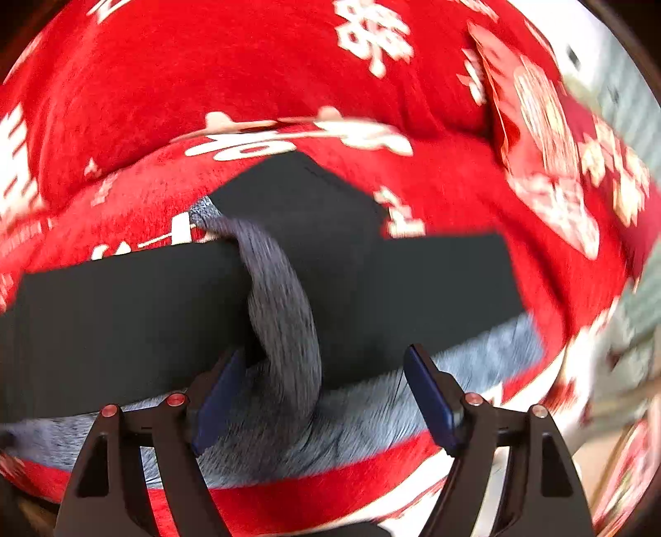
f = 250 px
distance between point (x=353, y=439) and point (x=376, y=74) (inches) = 19.7
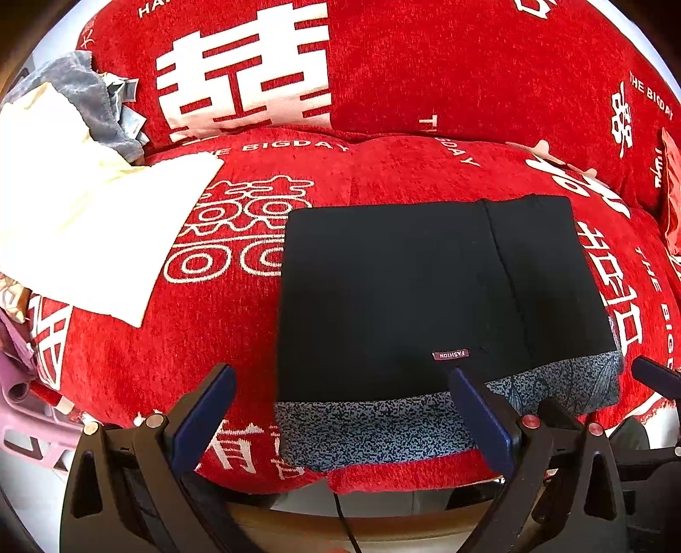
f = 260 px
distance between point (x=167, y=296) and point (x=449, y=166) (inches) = 15.8
